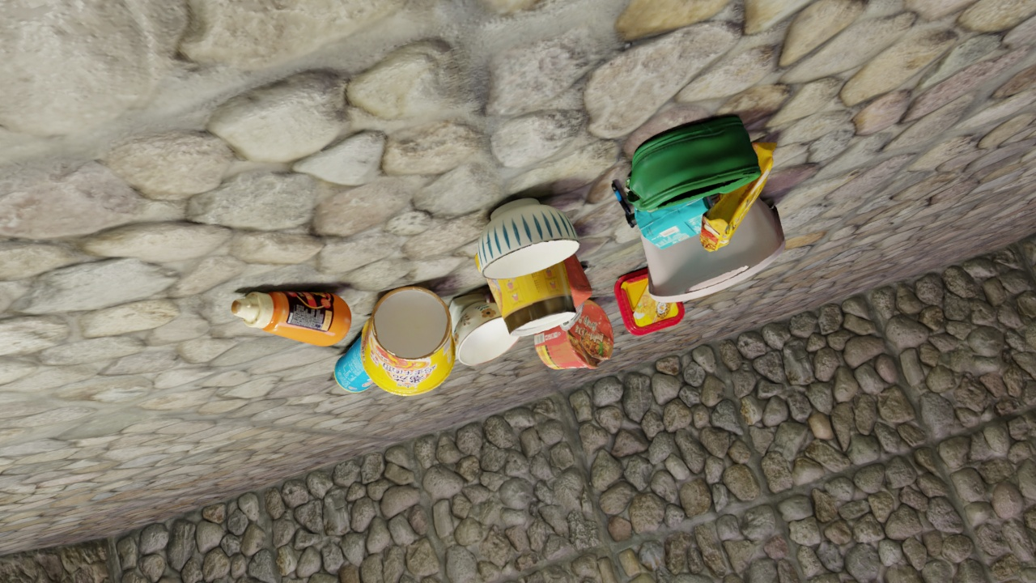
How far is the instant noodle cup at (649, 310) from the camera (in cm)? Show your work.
Endpoints: (638, 269), (659, 330)
Real span ~ 12.2 cm
Apparent span = sqrt((659 - 638)**2 + (330 - 269)**2) = 65 px
Focal length ~ 740 px
Distance from the camera = focal length * real span / apparent span = 740 * 12.2 / 65 = 138.9 cm
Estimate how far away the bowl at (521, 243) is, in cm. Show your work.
Endpoints: (478, 242), (579, 243)
Real span ~ 11.5 cm
Apparent span = sqrt((579 - 478)**2 + (243 - 242)**2) = 101 px
Distance from the camera = focal length * real span / apparent span = 740 * 11.5 / 101 = 84.3 cm
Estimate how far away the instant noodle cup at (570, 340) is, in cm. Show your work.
Endpoints: (544, 364), (608, 319)
Real span ~ 15.7 cm
Apparent span = sqrt((608 - 544)**2 + (364 - 319)**2) = 78 px
Distance from the camera = focal length * real span / apparent span = 740 * 15.7 / 78 = 148.9 cm
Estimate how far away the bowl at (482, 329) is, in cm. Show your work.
Endpoints: (456, 358), (505, 324)
Real span ~ 9.3 cm
Apparent span = sqrt((505 - 456)**2 + (358 - 324)**2) = 60 px
Distance from the camera = focal length * real span / apparent span = 740 * 9.3 / 60 = 114.7 cm
